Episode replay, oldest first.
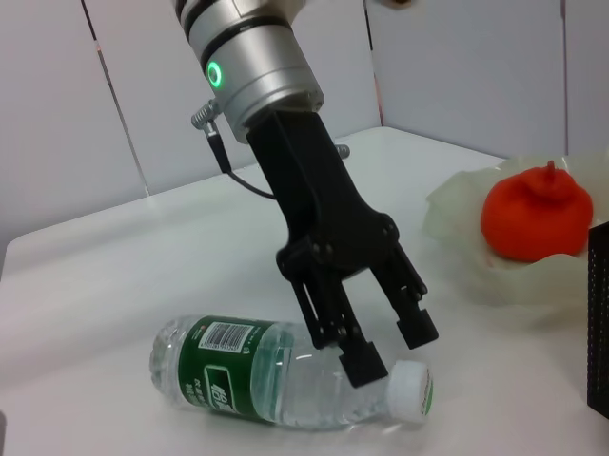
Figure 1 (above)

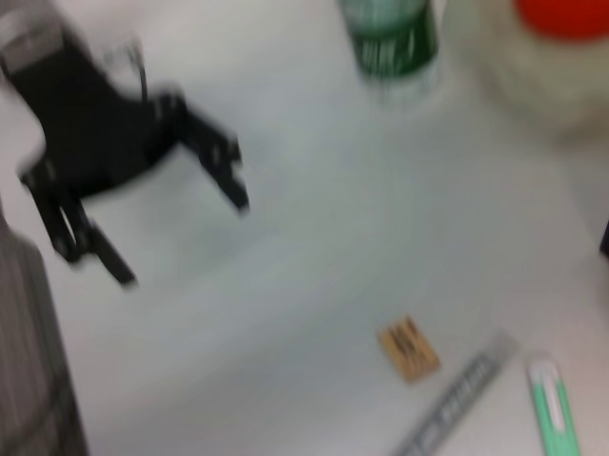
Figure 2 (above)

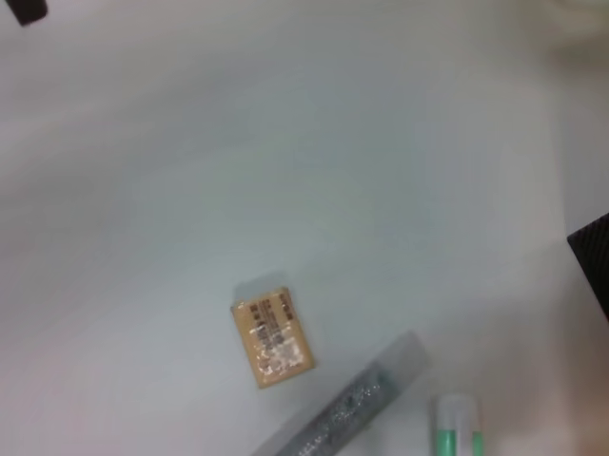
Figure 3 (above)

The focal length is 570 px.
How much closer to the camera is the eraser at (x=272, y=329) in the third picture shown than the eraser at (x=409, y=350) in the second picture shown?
11.2 cm
